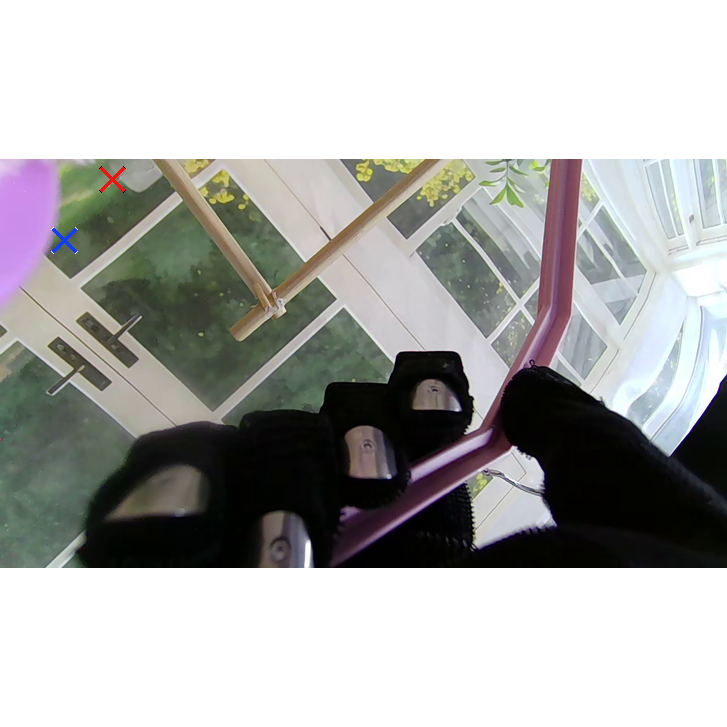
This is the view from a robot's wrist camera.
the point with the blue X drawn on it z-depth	33.4 centimetres.
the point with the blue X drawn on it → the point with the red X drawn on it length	8.5 centimetres.
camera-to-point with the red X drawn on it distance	34.0 centimetres.
